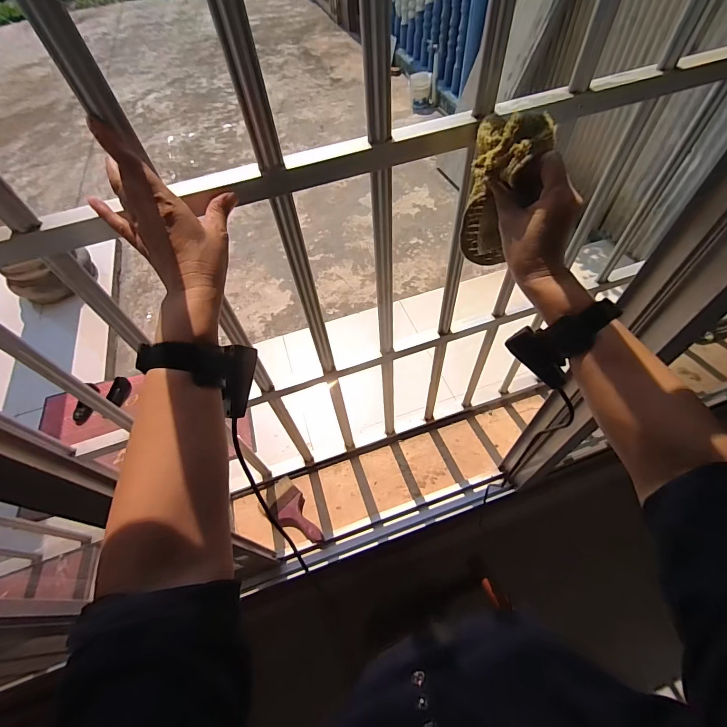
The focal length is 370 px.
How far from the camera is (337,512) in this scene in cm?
91.9

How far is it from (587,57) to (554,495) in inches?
42.37

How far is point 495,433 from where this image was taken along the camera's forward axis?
1.020 metres

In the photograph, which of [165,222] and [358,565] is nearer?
[165,222]

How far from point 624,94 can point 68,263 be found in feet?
2.118

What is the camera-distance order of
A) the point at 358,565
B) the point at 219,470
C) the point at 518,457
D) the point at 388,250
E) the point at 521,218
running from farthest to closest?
1. the point at 358,565
2. the point at 518,457
3. the point at 388,250
4. the point at 521,218
5. the point at 219,470

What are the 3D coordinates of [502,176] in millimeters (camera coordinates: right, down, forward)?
(131, -176, 346)

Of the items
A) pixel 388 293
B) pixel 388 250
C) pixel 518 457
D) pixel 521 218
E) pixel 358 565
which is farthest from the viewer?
pixel 358 565

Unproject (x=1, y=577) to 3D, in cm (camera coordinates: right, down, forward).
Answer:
(-92.1, 54.3, 93.3)

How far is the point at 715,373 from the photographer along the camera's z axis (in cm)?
108.6

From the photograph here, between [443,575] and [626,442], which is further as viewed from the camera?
[443,575]

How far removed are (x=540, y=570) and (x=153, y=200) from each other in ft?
4.293

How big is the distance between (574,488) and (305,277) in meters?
1.033

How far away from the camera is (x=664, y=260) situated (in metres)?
0.366

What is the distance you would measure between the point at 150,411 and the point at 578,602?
4.053 feet

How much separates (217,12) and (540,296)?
0.345 metres

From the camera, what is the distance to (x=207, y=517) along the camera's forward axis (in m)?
0.261

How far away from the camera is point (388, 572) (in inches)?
41.86

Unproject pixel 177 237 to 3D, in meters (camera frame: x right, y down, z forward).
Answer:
(-0.158, -0.107, 0.311)

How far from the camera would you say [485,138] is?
0.366m

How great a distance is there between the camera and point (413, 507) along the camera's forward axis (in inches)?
34.97

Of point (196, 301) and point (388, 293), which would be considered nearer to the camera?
point (196, 301)

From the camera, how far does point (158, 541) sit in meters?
0.230
